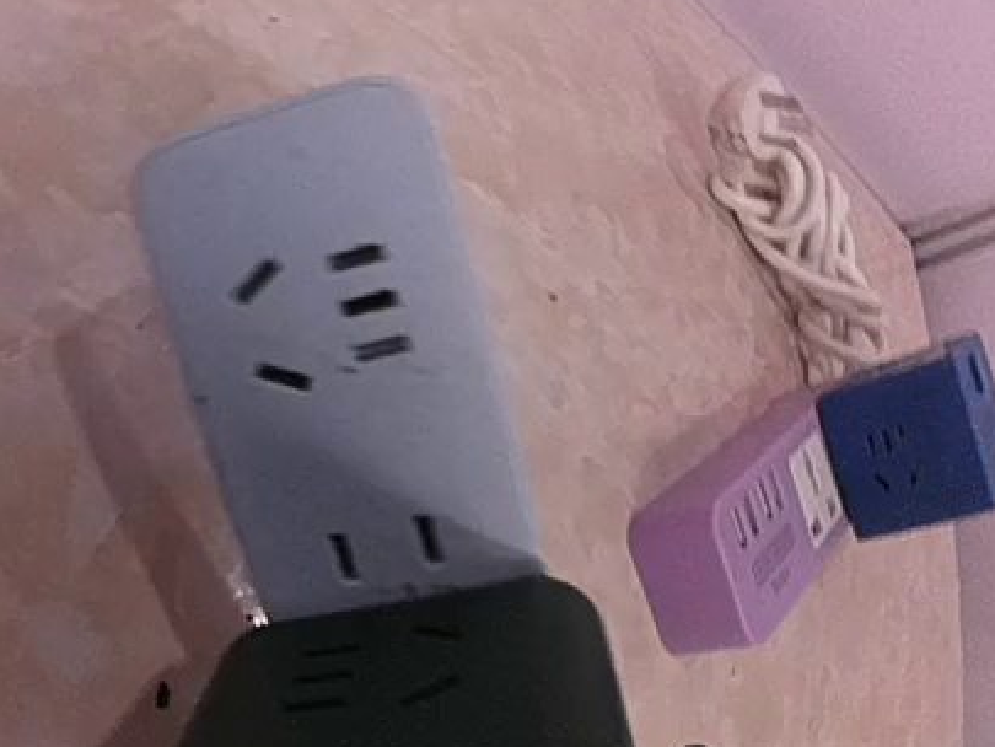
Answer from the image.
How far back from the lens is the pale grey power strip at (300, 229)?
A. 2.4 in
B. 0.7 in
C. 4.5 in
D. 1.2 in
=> C. 4.5 in
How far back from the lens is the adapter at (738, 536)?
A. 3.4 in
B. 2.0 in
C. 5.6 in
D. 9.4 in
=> D. 9.4 in
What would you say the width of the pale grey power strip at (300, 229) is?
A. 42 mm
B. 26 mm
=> A. 42 mm
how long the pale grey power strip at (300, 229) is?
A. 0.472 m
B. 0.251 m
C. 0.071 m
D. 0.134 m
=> C. 0.071 m
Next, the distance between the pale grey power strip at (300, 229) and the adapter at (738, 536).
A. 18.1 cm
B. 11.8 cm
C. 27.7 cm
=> A. 18.1 cm
